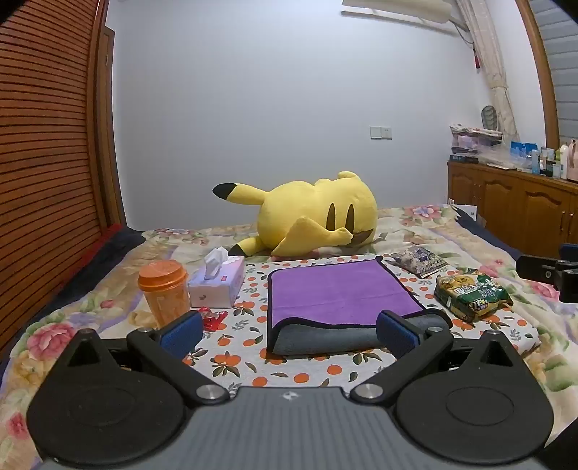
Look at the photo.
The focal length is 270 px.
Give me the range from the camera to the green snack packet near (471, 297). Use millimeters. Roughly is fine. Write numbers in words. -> four hundred eleven millimetres
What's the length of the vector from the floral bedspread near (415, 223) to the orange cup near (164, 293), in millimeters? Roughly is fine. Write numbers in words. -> one thousand three millimetres
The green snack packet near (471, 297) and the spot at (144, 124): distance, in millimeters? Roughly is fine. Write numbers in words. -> two thousand ninety-nine millimetres
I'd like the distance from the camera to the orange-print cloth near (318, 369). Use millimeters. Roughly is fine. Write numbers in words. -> three hundred fifty millimetres
